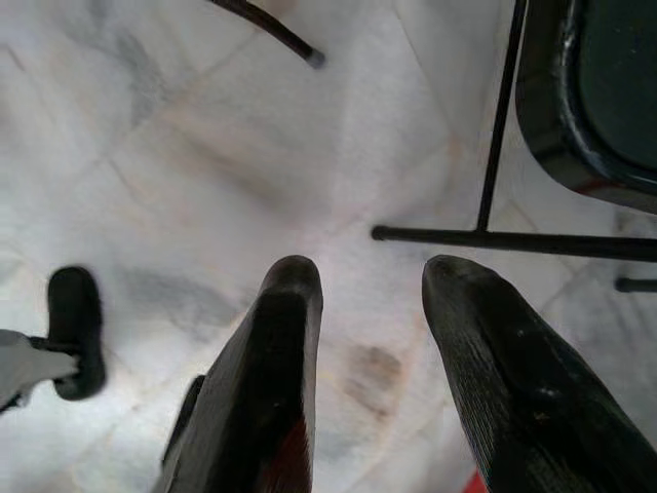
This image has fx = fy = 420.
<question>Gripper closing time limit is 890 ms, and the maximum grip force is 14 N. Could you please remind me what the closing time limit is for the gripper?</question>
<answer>890 ms</answer>
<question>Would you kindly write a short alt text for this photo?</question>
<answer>Two dark gripper fingers point across a marbled surface, with thin metal legs and a shoe nearby.</answer>
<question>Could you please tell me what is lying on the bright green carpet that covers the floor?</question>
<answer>The floor is pale and marbled, not green carpet.</answer>
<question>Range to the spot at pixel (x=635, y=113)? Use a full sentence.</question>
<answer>The camera sees the spot at pixel (x=635, y=113) at a depth of 0.250 m.</answer>
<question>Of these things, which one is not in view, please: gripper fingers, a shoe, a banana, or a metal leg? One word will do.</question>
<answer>Banana</answer>
